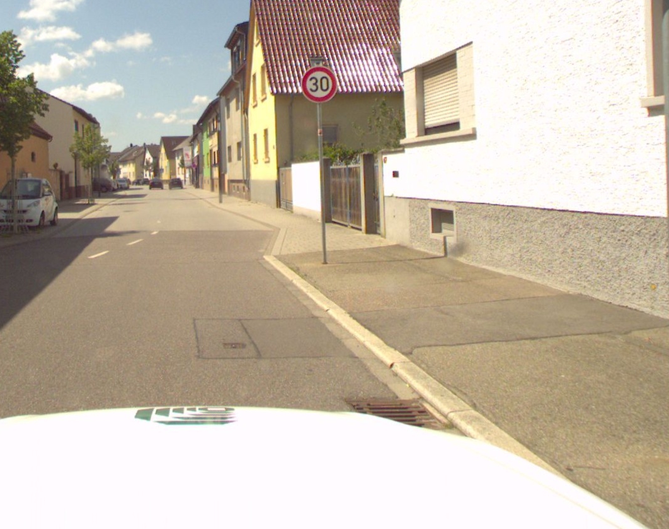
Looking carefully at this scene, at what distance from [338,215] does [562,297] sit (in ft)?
34.4

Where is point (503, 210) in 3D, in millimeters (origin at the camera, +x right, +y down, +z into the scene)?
(2095, -763, 8919)

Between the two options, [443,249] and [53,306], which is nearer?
[53,306]

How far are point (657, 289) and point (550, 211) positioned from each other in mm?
1628

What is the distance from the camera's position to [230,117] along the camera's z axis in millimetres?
38400

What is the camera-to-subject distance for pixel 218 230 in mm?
15763

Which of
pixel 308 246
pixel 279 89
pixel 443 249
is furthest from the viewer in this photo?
pixel 279 89

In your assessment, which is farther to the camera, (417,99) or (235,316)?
(417,99)

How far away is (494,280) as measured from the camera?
332 inches

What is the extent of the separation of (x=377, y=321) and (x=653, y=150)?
115 inches

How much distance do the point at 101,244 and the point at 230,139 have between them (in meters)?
26.9

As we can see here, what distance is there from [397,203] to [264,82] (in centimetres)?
1790

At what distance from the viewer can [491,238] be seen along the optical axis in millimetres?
9263

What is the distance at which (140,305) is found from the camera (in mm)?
7043

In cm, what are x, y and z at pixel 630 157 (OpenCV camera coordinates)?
(269, -106, 666)

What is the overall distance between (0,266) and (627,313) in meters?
9.20

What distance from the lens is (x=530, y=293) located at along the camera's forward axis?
7658 millimetres

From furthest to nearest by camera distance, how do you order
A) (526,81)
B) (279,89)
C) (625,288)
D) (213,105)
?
1. (213,105)
2. (279,89)
3. (526,81)
4. (625,288)

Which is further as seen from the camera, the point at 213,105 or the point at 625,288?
the point at 213,105

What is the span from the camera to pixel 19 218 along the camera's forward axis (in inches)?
628

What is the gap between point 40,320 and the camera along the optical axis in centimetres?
616

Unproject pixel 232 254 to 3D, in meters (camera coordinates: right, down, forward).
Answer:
(-2.04, -0.17, 11.78)

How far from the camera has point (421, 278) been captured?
881 centimetres
